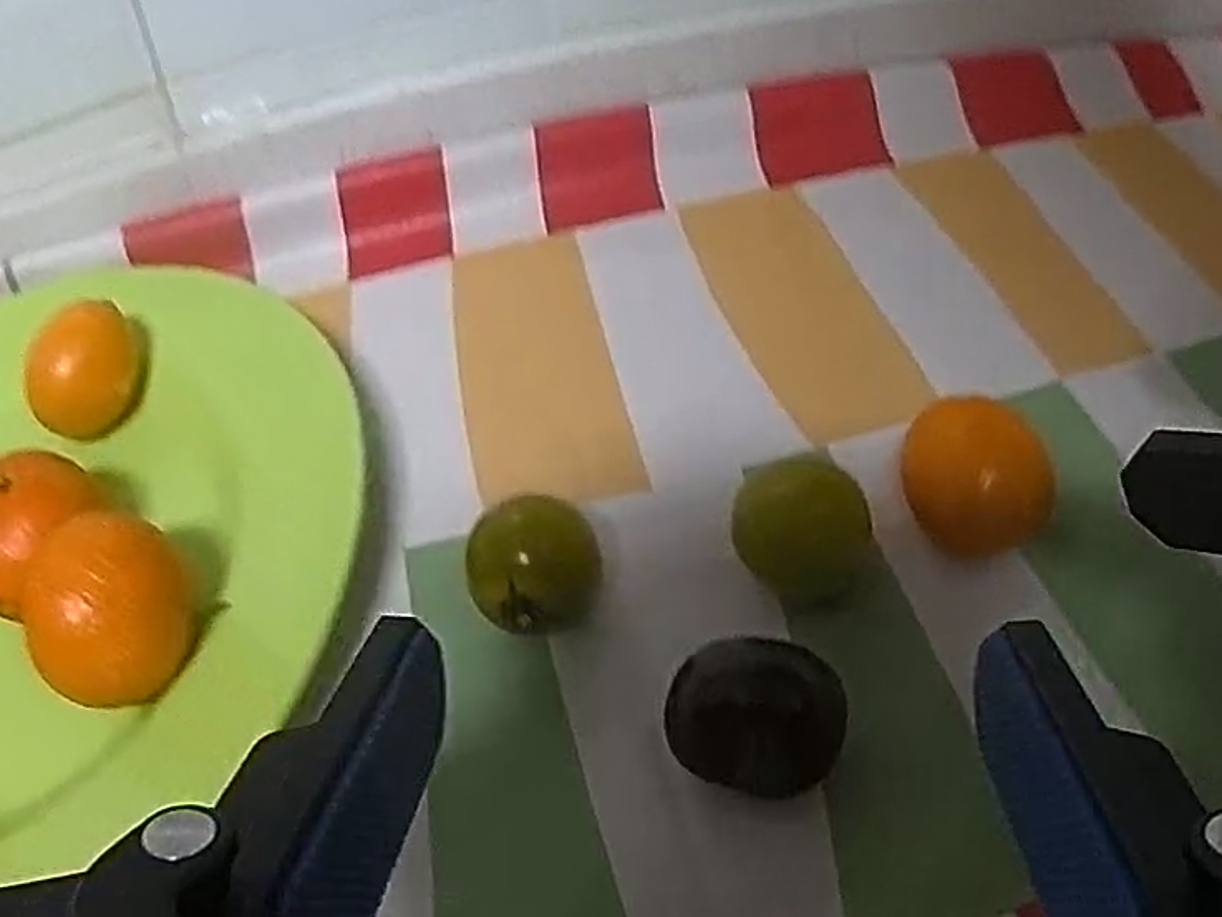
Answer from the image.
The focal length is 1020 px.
[request] Okay, the green plate at 236,450 versus the dark fruit at 751,712: which one's closer to the camera?
[reply] That would be the dark fruit.
[request] Ignore everything else; how wide is the green fruit at 531,562? In cm, please.
[reply] I'd say 2.6 centimetres.
[request] Grasp planning: width of the dark fruit at 751,712? In cm, please.
[reply] 3.0 centimetres
[request] In the real world, how wide is the orange at 982,488? In cm, please.
[reply] I'd put it at 2.9 centimetres.
